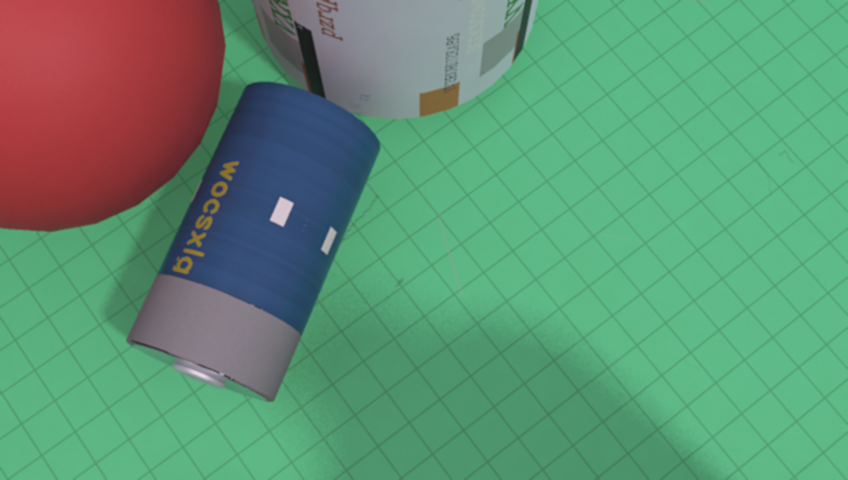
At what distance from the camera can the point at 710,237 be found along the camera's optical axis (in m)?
0.244

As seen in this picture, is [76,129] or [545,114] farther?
[545,114]

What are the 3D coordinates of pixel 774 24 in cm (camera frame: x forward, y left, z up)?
(25.9, -8.7, 5.3)

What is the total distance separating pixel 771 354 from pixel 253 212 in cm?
12.0

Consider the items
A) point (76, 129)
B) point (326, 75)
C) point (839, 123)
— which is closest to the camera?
point (76, 129)

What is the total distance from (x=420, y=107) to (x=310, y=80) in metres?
0.026

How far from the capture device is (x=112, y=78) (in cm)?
19.0

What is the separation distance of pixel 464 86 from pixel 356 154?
3.3 cm

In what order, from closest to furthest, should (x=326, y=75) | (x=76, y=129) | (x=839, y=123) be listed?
(x=76, y=129) < (x=326, y=75) < (x=839, y=123)

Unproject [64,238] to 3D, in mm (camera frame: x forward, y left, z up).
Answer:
(244, 84, 0)

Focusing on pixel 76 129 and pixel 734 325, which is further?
pixel 734 325

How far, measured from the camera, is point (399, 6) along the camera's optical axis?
195 mm

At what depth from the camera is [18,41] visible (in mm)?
183

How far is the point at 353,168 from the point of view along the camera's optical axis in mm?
222

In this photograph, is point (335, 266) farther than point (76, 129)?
Yes

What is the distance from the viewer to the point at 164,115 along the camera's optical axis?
0.663 ft

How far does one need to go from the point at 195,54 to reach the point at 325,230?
4.4cm

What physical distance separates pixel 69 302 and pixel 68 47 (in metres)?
0.075

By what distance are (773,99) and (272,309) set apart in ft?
0.434

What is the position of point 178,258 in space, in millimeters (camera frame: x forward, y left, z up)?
(212, 50, -4)

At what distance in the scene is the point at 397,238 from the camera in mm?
244

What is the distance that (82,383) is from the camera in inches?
9.21

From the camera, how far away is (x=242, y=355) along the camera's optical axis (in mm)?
206
